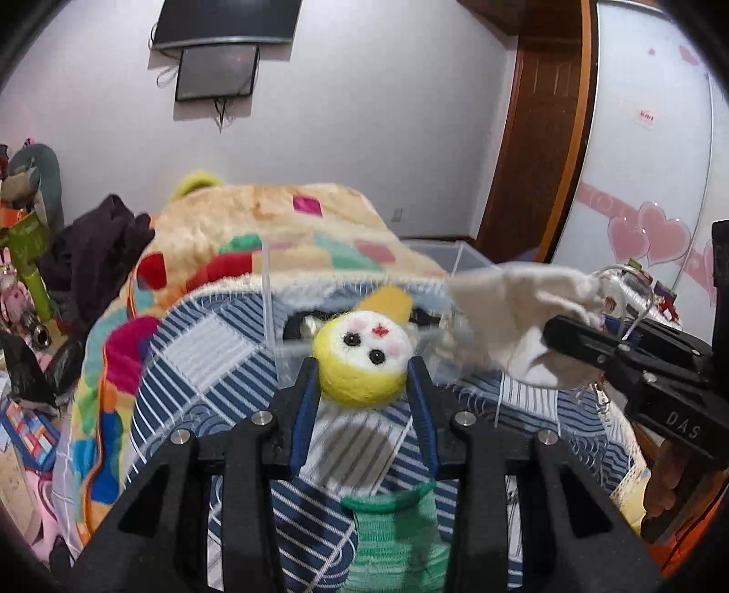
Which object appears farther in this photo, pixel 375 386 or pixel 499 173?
pixel 499 173

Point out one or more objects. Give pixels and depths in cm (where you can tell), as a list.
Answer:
- cream drawstring pouch [510, 310]: 14.0 cm
- bed [218, 365]: 21.2 cm
- clear plastic box [291, 328]
- green sock [396, 538]

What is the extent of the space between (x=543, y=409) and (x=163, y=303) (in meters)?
0.577

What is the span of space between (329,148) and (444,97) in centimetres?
91.0

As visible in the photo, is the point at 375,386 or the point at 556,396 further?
the point at 556,396

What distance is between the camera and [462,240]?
235.5 cm

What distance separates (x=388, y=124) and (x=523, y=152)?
1.083m

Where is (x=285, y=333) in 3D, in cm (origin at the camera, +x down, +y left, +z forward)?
(2.9, 6.2, 21.2)

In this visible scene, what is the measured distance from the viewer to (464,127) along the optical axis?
171.9 centimetres

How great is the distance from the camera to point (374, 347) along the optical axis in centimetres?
11.9

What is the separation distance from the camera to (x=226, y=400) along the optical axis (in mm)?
186

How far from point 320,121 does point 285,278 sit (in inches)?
53.11

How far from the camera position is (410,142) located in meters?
1.626

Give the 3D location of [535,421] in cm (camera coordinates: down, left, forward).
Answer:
(11.9, -16.1, 21.0)

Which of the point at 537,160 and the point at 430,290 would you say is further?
the point at 537,160

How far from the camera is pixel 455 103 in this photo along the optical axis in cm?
157.8

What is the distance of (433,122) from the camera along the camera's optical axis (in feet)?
5.274

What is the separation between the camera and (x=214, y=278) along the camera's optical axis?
0.414 m
